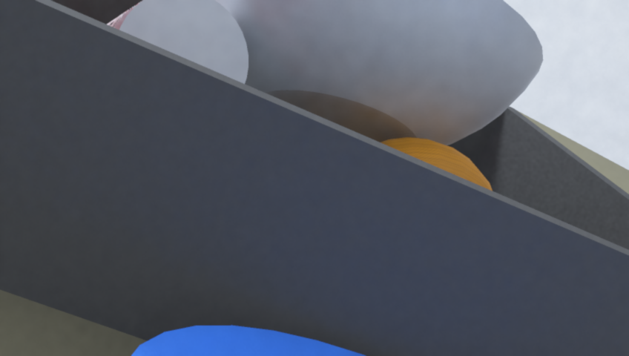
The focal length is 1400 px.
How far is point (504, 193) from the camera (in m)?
0.637
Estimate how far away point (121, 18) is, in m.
0.480
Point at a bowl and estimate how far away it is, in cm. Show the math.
Position in the image: (391, 61)
Endpoints: (248, 72), (537, 72)
Apparent size = 537 - 248 = 289 px
True size: about 10.8 cm
Depth = focal length * true size / apparent size = 1400 * 10.8 / 289 = 52.3 cm
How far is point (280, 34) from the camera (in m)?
0.482
